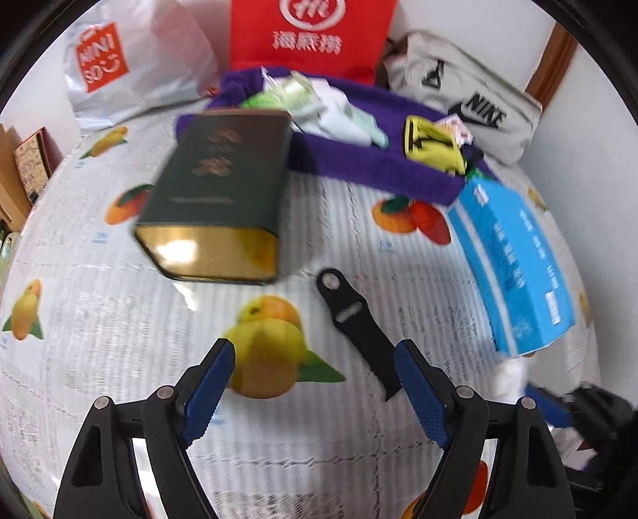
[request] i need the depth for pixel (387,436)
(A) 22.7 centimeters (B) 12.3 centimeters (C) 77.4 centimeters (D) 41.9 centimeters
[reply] B
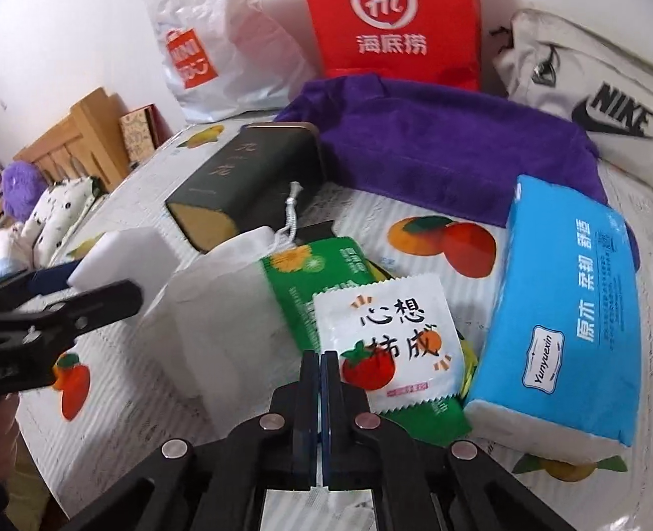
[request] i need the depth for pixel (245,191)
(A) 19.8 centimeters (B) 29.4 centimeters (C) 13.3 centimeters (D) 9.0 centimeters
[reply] A
